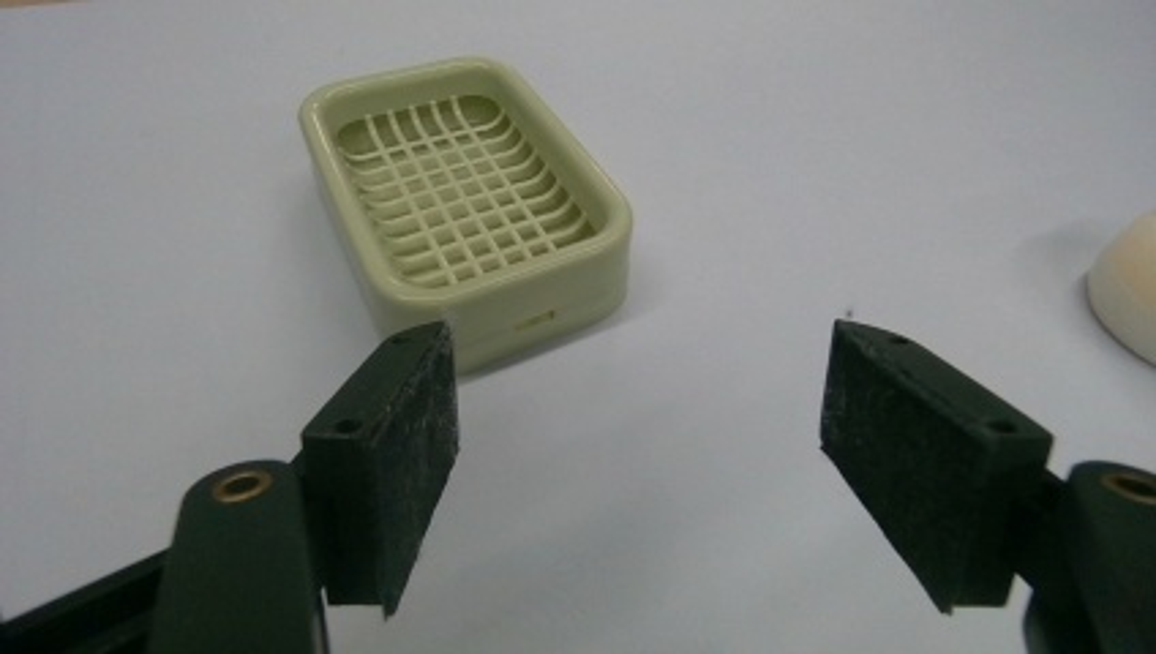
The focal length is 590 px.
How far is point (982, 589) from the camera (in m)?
0.071
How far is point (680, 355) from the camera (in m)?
0.195
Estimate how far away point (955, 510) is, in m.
0.071
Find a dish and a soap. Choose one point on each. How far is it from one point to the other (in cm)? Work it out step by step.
Dish: at (464, 205), depth: about 20.9 cm
Soap: at (1124, 287), depth: about 20.1 cm
Offset in the image plane: about 22.9 cm
Depth offset = 20.9 - 20.1 = 0.8 cm
Distance = sqrt(offset in the image plane^2 + depth offset^2) = sqrt(22.9^2 + 0.8^2) = 22.9 cm
